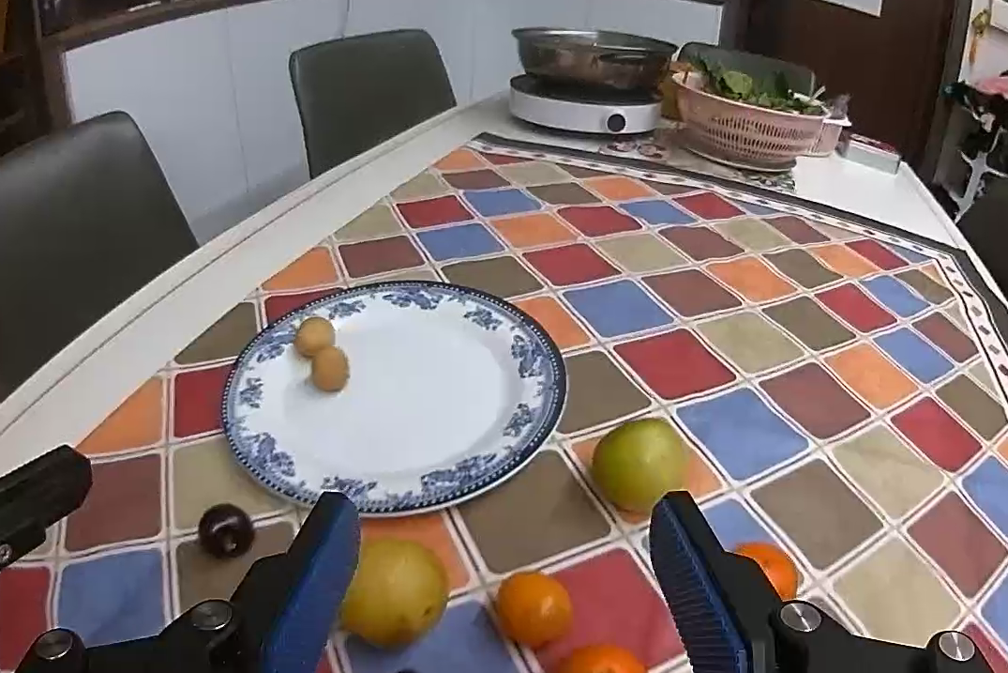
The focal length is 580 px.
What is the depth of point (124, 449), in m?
0.307
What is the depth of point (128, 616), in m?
0.220
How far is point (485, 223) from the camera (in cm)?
56.9
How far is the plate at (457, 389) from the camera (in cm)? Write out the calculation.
Real span ≈ 21.3 cm
Edges: (224, 426), (563, 369)
Apparent span = sqrt((563 - 224)^2 + (426 - 369)^2) = 344 px
Depth = focal length * real span / apparent span = 580 * 21.3 / 344 = 35.9 cm
